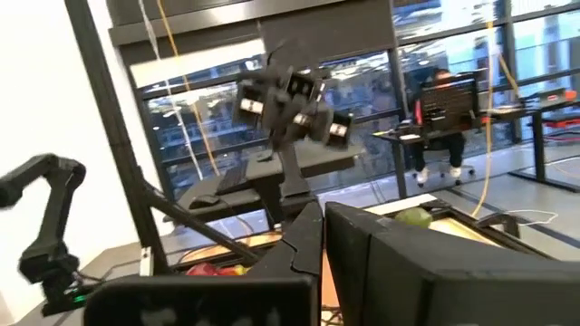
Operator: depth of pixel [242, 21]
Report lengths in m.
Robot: Somewhere near 3.205 meters.
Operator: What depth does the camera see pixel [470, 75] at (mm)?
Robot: About 2150 millimeters from the camera.
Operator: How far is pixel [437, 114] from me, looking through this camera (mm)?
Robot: Around 2179 millimeters.
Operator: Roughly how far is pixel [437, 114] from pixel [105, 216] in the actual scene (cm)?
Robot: approx 334.7 centimeters
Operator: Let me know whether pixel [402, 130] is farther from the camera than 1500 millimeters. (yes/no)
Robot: Yes.
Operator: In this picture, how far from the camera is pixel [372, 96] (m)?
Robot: It's 3.614 meters away.
